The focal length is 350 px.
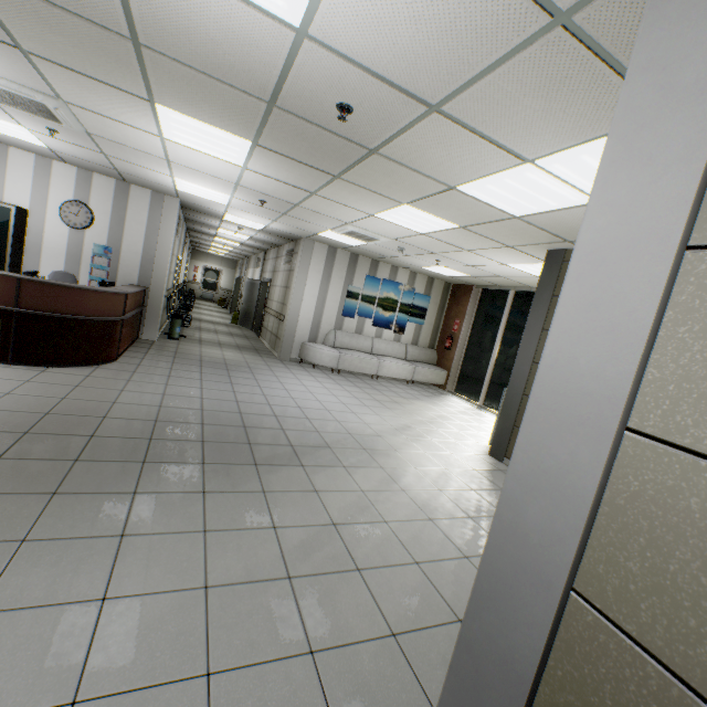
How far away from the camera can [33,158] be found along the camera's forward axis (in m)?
6.91

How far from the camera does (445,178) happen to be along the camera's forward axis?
3.66m

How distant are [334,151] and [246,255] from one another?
1671cm

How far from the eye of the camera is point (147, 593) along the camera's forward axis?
194 centimetres

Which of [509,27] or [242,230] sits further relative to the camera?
[242,230]

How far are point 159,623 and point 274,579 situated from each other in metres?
0.66

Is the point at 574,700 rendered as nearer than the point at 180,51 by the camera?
Yes

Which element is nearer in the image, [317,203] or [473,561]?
[473,561]

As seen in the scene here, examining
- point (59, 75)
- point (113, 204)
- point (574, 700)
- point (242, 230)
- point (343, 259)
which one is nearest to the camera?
point (574, 700)

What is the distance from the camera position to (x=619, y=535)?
0.96 m

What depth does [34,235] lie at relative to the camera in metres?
7.14

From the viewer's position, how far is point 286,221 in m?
7.69

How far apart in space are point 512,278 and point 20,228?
10.2 meters

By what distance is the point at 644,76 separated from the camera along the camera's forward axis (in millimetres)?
1057

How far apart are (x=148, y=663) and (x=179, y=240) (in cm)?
1104

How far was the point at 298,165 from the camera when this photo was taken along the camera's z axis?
4246 mm

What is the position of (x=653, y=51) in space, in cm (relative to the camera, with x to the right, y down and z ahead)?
(89, -89, 105)

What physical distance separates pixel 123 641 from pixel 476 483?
3843mm

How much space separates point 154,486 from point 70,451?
915 millimetres

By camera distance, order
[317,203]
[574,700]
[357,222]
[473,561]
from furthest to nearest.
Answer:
[357,222], [317,203], [473,561], [574,700]

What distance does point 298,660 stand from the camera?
5.81 feet

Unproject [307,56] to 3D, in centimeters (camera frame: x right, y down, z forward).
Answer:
(-30, -194, 231)

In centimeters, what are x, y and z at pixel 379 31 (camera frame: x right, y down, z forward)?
(14, -180, 197)
